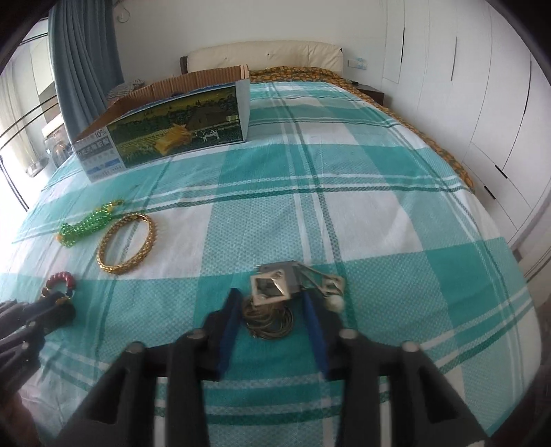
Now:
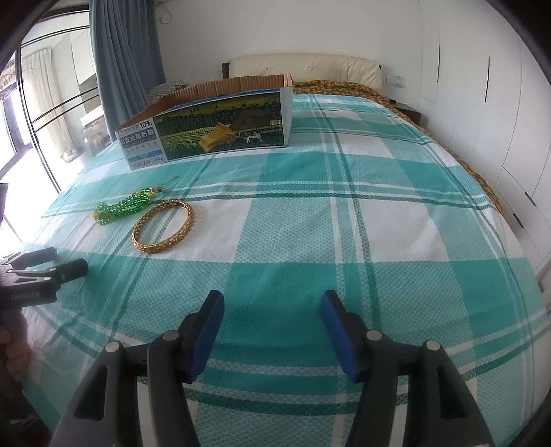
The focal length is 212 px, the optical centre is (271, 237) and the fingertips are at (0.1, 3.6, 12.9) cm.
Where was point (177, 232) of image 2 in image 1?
[140, 249]
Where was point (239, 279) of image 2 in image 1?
[207, 293]
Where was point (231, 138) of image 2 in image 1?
[188, 138]
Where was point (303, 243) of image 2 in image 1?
[269, 247]
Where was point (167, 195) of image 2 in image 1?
[127, 208]
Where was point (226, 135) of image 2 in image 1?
[182, 136]
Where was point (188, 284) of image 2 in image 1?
[158, 304]
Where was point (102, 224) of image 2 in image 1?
[68, 246]
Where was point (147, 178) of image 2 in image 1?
[106, 191]
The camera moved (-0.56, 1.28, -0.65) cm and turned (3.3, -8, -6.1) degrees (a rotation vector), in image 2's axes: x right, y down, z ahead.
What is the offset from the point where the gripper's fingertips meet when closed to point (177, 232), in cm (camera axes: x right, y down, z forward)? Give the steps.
Same point in image 1: (140, 249)
Lens distortion: significant, but it mostly cancels in the depth
Corrected for the turn = (140, 249) rotated by (-3.3, 8, 6.1) degrees = (176, 248)
Shift in y = 248 − 232 = 16 px
Pixels from centre = 248 − 237 = 11 px
Depth = (focal length × move down − pixels from centre × move ahead) ÷ shift = (212 × 1.28 − 11 × (-0.65)) ÷ 16 = (271.36 − (-7.15)) ÷ 16 = 278.51 ÷ 16 = 17.4 cm
Right of the camera ≈ -8.3 cm
Down from the camera ≈ -0.4 cm
From the fingertips = (right, down, depth) − fingertips = (-8.3, -0.4, 17.4) − (0.1, 3.6, 12.9) = (-8.4, -4.0, 4.5) cm
Is that point where the fingertips would close? no
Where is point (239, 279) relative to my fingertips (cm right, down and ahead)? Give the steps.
Same point in image 1: (207, 293)
Lens distortion: too large to triangulate
Depth ≈ 14.0 cm
Right of the camera = (x − centre x) × depth ÷ focal length = (239 − 271) × 14.0 ÷ 212 = -2.1 cm
Down from the camera = (y − centre y) × depth ÷ focal length = (279 − 237) × 14.0 ÷ 212 = 2.8 cm
From the fingertips = (right, down, depth) − fingertips = (-2.1, 2.8, 14.0) − (0.1, 3.6, 12.9) = (-2.2, -0.8, 1.1) cm
Is that point where the fingertips would close? maybe
